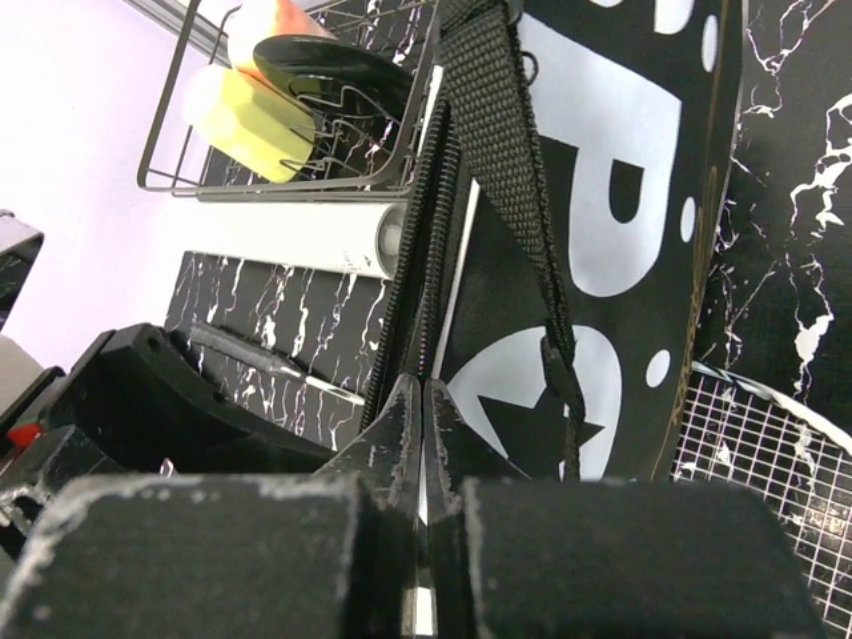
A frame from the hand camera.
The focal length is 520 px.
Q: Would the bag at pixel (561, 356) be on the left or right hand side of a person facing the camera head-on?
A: Left
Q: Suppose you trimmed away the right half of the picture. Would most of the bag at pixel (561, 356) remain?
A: No
